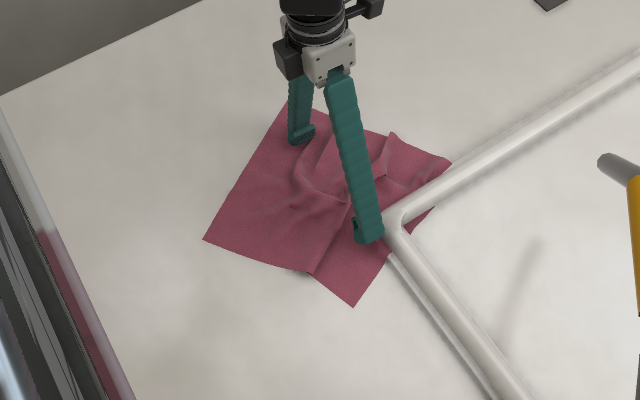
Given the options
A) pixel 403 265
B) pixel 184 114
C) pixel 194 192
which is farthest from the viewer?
pixel 184 114

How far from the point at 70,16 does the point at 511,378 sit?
1.65m

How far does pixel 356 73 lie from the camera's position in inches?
38.34

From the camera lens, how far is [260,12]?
41.05 inches

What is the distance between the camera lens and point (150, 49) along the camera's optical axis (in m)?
1.01

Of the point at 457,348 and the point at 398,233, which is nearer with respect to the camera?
the point at 457,348

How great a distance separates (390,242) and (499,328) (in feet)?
0.64

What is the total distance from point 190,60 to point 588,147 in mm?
710

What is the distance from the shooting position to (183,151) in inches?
35.93

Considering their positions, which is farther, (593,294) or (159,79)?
(159,79)

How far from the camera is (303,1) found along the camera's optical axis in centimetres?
53.8

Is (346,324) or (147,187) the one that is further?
(147,187)

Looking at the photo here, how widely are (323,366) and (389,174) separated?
12.68 inches

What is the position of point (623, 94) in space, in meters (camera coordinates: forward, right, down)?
(0.928, 0.522, -0.182)

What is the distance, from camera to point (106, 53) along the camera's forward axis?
1.01 meters

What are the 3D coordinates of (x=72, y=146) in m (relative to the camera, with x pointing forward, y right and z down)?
(0.922, -0.424, -0.092)

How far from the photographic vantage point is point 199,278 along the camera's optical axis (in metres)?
0.82

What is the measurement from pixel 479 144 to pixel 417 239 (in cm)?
21.0

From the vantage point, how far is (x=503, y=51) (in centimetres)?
98.7

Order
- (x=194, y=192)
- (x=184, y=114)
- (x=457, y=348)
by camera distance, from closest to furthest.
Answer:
1. (x=457, y=348)
2. (x=194, y=192)
3. (x=184, y=114)

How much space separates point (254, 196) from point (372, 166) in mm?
196

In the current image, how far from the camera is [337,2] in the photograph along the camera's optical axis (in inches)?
21.03

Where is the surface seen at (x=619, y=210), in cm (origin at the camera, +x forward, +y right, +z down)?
(83.5, 46.4, 1.6)
